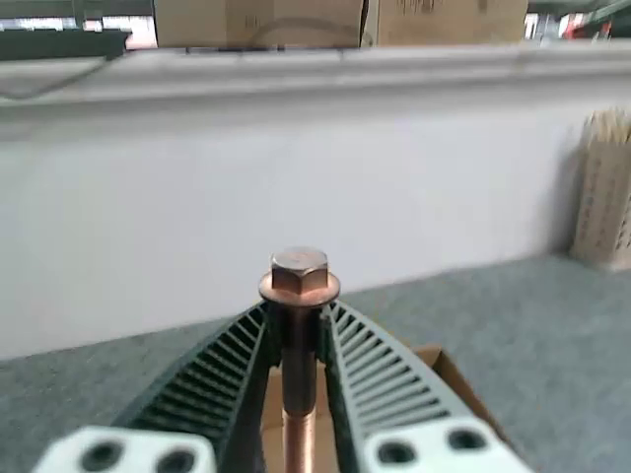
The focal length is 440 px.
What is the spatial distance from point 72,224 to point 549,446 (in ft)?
1.454

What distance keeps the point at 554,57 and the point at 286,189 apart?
332 millimetres

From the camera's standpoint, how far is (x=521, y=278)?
558 mm

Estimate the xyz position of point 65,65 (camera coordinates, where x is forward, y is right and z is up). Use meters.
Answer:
(0.343, -0.192, 0.130)

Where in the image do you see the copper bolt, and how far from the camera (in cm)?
[300, 384], 12.5 cm

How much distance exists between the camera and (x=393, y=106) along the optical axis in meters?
0.474

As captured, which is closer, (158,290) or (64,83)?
(64,83)

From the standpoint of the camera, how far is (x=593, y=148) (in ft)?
1.827

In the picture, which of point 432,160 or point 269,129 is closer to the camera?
point 269,129

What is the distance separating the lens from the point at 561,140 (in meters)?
0.562

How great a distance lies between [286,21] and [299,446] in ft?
1.183

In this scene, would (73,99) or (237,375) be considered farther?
(73,99)

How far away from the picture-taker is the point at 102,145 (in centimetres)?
40.0

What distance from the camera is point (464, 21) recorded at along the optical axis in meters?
0.471

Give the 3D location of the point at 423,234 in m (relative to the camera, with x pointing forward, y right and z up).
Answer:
(0.547, 0.133, 0.001)

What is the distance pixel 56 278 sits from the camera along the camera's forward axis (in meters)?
0.429

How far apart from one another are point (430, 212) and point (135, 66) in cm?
35.2

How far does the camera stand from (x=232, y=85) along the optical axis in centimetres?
39.4
